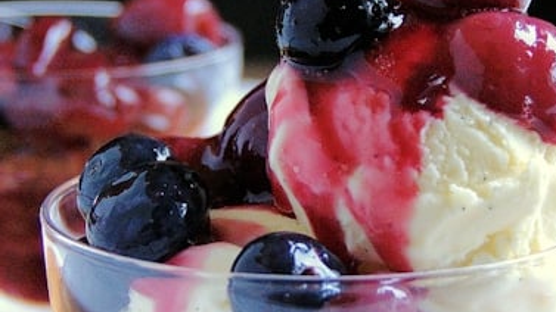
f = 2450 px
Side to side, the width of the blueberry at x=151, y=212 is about 1.8 cm.
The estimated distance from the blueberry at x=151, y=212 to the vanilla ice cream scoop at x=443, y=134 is 4.3 cm.
